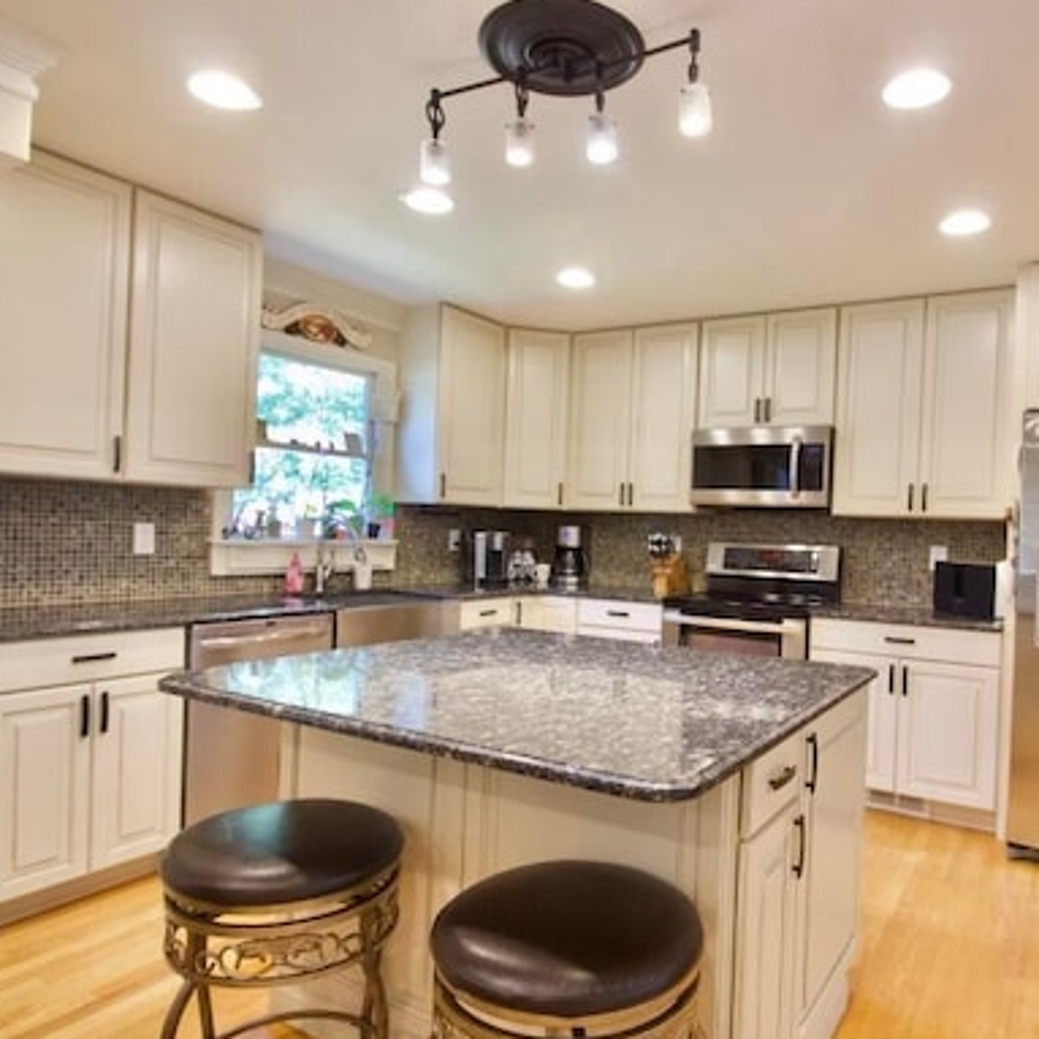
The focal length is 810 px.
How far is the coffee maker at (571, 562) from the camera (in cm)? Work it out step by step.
Edge pixels: (569, 523), (569, 592)
Real span ≈ 41.6 cm
Span in pixels = 592 - 523 = 69 px
Distance from the camera = focal length × real span / span in pixels = 810 × 41.6 / 69 = 488.3 cm
